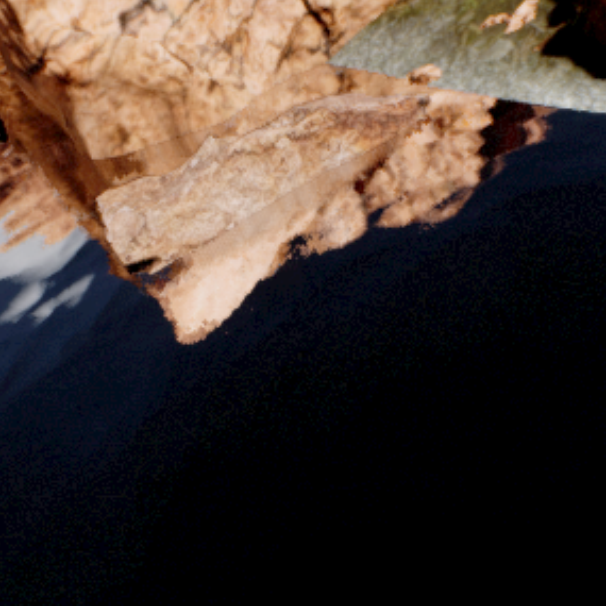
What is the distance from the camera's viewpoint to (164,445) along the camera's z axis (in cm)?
1579

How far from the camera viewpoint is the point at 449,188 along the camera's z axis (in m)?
20.9

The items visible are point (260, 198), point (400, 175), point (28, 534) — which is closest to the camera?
point (28, 534)

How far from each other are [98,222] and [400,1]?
18788 mm

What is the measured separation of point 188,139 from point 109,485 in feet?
73.1

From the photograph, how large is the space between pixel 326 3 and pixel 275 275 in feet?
69.4

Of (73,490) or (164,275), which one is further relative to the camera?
(164,275)

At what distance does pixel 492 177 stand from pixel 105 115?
22677 mm

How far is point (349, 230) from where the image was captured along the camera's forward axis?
20995 millimetres

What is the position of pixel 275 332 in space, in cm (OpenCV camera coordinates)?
(-77, 79, 1799)

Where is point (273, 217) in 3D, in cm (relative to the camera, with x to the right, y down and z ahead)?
(-108, -293, 2349)

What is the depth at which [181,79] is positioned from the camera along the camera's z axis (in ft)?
112

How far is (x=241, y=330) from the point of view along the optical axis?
733 inches

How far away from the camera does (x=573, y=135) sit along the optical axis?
20.9 m

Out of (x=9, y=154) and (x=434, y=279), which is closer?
(x=434, y=279)

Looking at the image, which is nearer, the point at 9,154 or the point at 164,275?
the point at 164,275

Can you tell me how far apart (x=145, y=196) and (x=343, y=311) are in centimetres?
1101

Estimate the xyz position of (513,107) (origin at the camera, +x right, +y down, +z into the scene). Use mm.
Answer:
(7088, -6653, 23831)

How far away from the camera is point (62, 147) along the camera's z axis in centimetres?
4140

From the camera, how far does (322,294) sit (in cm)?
1872

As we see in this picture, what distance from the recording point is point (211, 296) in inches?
815

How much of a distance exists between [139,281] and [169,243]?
1.71 m

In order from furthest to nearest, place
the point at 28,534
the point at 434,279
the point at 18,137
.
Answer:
1. the point at 18,137
2. the point at 434,279
3. the point at 28,534
